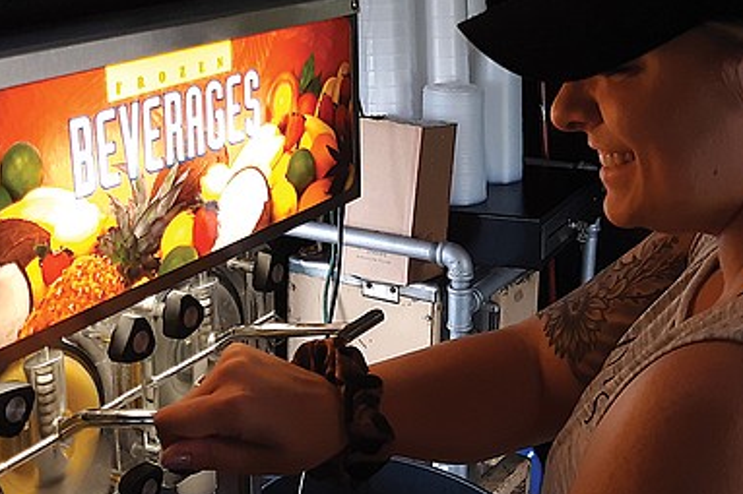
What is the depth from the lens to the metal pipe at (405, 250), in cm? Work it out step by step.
Opposite edges: (289, 231), (472, 330)
True size across the view: about 39.5 cm
Size in pixels = sqrt((472 - 289)^2 + (330 - 231)^2) = 208 px
Focal length: about 1260 px
Distance from the camera = focal length * true size / size in pixels = 1260 * 39.5 / 208 = 239.3 cm
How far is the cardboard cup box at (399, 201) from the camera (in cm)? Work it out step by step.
Opposite edges: (407, 121), (390, 284)
True size across the view: about 32.5 cm
Size in pixels = sqrt((407 - 390)^2 + (284 - 121)^2) = 164 px
Distance from the camera = focal length * true size / size in pixels = 1260 * 32.5 / 164 = 249.7 cm
